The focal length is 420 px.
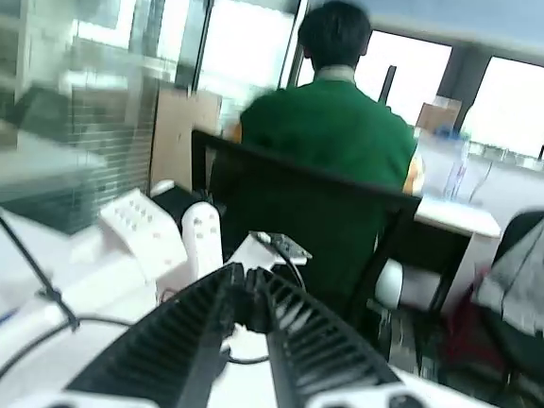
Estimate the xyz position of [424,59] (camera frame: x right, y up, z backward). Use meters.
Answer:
(0.778, 0.739, -2.190)

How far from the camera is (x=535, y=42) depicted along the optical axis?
195.2cm

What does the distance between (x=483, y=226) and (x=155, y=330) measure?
1.856m

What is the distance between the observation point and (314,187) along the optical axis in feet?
2.834

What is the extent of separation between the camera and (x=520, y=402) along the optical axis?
66.20 inches

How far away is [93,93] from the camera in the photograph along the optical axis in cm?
105.9

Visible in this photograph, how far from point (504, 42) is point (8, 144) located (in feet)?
6.729

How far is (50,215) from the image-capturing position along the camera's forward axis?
1040mm

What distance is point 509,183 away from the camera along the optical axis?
81.47 inches

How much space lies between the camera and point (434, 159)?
2116 mm

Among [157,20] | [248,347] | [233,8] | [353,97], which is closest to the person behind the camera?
[248,347]

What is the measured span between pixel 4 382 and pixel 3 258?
276mm

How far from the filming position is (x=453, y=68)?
215.7cm

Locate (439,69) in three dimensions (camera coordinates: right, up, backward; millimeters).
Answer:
(851, 683, -2179)

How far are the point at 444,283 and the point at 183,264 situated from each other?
6.760 feet

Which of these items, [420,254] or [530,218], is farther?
[420,254]

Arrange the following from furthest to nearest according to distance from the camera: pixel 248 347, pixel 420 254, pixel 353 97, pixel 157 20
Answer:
pixel 420 254 > pixel 157 20 > pixel 353 97 > pixel 248 347

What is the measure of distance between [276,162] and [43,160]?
0.553 meters

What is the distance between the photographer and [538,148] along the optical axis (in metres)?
2.119

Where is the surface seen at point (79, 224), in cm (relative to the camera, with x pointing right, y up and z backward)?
(-50.8, -5.4, -113.0)

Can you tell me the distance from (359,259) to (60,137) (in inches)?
29.43

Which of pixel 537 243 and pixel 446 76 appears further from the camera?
pixel 446 76

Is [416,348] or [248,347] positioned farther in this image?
[416,348]
